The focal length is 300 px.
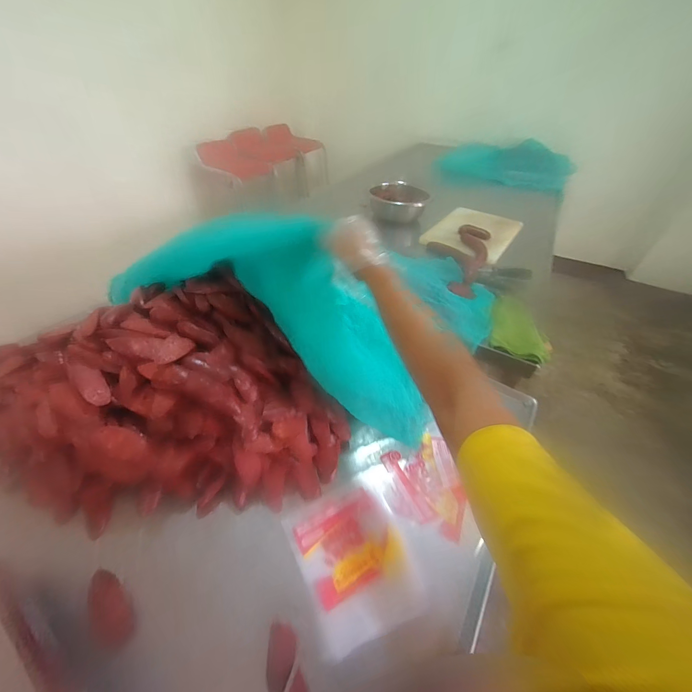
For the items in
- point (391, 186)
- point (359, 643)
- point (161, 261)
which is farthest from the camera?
point (391, 186)

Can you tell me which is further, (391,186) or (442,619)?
(391,186)

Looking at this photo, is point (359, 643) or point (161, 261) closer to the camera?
point (359, 643)

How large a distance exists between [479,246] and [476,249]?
0.050ft

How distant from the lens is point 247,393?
0.511m

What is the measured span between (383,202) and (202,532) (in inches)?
51.95

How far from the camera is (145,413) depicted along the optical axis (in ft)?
1.569

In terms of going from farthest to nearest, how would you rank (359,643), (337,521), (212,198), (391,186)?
(212,198) → (391,186) → (337,521) → (359,643)

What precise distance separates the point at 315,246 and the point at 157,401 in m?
0.346

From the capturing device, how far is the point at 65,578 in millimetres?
425

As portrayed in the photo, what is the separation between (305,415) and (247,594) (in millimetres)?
265

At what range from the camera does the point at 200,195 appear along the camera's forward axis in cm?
243.8

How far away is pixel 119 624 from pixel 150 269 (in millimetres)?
558

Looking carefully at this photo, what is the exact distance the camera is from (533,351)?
758 mm

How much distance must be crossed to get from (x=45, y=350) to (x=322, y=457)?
0.490 metres

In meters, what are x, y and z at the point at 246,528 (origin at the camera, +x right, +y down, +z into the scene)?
(-0.159, 0.291, 0.485)

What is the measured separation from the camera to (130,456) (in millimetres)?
450

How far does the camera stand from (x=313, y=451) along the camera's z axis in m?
0.552

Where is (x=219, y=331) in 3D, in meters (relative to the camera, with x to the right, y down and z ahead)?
(-0.222, -0.025, 0.534)

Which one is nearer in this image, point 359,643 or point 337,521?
point 359,643

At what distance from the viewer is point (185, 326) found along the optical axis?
0.513 meters

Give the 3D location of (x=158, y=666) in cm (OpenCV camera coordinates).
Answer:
(-22.7, 38.8, 36.8)

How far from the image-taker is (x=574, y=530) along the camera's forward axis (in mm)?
186
